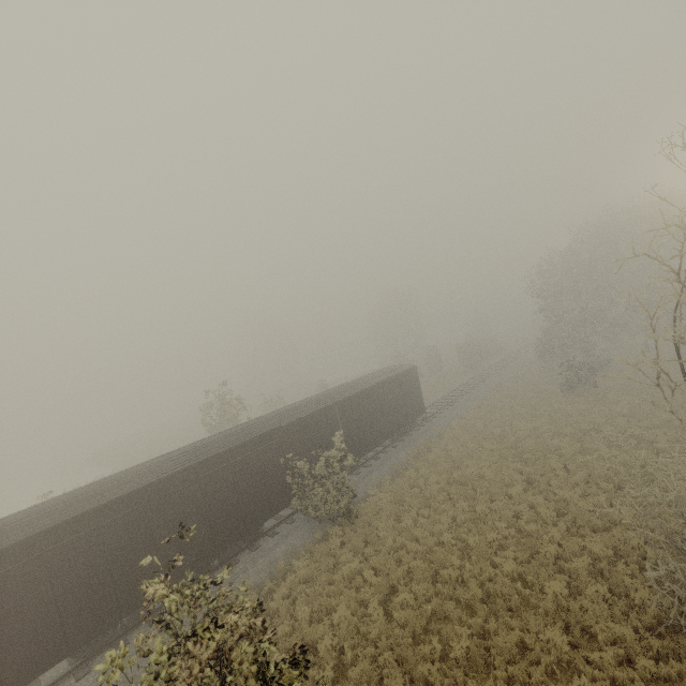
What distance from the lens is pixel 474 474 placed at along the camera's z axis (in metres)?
18.0

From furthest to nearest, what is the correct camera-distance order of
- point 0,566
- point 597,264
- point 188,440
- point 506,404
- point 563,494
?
point 188,440
point 597,264
point 506,404
point 563,494
point 0,566

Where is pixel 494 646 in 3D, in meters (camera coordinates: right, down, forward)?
(3.86, 7.72, 8.72)

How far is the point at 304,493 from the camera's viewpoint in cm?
1493

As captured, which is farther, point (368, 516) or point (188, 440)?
point (188, 440)

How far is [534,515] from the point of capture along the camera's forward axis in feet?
44.8

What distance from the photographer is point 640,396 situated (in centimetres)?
2416

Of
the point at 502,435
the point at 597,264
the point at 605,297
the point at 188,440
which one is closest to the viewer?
the point at 502,435

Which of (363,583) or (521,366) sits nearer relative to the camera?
(363,583)

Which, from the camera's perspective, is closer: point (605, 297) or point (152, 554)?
point (152, 554)

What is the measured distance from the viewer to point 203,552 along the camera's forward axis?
12.8 m

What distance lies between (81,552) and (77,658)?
156 inches

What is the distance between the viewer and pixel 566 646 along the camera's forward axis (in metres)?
8.27

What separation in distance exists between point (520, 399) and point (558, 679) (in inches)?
889

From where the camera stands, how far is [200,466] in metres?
13.2

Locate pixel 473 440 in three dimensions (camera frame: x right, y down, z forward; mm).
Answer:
(8484, 6319, 22344)

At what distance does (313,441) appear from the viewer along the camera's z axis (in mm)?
17438

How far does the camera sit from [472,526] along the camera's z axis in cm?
1398

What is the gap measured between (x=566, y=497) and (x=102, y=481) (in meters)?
18.2
